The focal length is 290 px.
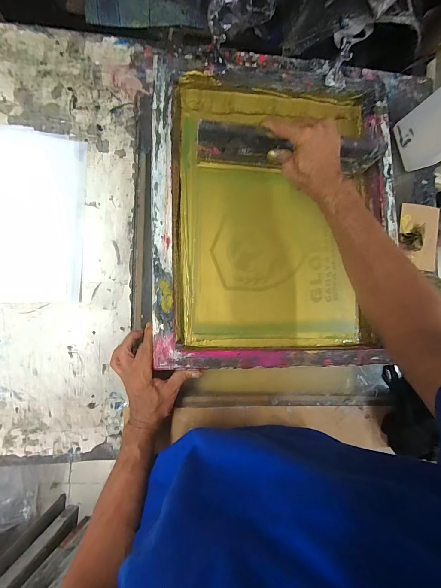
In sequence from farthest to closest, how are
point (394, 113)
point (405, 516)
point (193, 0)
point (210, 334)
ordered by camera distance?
1. point (193, 0)
2. point (394, 113)
3. point (210, 334)
4. point (405, 516)

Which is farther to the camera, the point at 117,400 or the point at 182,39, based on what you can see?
the point at 182,39

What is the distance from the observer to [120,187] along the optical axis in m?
0.491

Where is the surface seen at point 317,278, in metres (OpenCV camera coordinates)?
(0.168, -0.027, 0.506)

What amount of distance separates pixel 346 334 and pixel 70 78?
0.636m

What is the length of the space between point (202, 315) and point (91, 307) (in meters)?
0.184

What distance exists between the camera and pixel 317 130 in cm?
38.2

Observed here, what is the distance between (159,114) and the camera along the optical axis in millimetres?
455

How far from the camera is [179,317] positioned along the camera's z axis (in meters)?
0.467

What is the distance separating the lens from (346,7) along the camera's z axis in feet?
1.819

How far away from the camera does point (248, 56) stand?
20.61 inches

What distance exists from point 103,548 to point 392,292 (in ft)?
1.462

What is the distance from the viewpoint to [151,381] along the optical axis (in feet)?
1.384

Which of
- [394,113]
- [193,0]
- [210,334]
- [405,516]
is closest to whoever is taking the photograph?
[405,516]

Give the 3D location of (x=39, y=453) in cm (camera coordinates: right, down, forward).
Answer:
(-28.5, 25.0, 45.7)

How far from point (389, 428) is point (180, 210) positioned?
1.759 feet

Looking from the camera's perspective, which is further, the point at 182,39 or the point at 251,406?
the point at 182,39

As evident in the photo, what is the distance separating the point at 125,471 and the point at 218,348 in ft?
0.692

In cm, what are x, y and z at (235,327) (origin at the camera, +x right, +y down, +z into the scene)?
(2.5, 5.4, 47.5)

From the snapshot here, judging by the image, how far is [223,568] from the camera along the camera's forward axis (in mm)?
184

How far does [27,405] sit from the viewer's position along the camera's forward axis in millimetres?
459

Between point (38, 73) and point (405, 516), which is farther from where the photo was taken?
point (38, 73)

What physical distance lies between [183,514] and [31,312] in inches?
15.07
